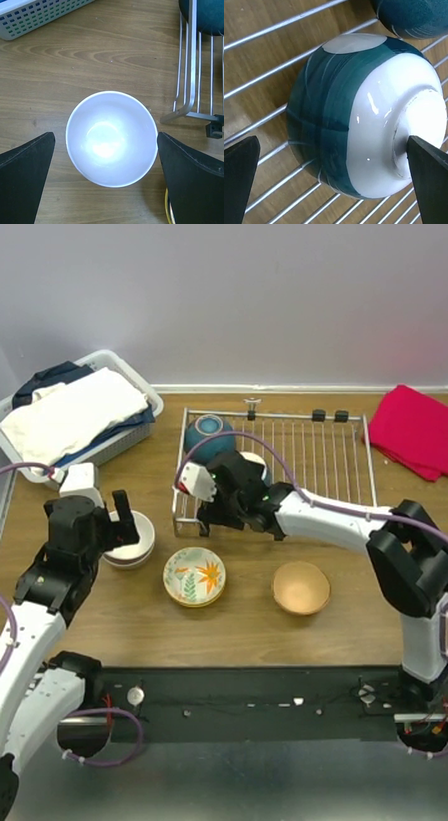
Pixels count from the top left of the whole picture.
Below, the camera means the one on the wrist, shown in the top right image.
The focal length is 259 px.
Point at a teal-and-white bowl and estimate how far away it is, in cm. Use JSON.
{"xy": [353, 106], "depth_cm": 13.2}
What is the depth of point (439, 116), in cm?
15.8
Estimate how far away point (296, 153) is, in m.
0.169
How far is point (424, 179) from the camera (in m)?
0.115
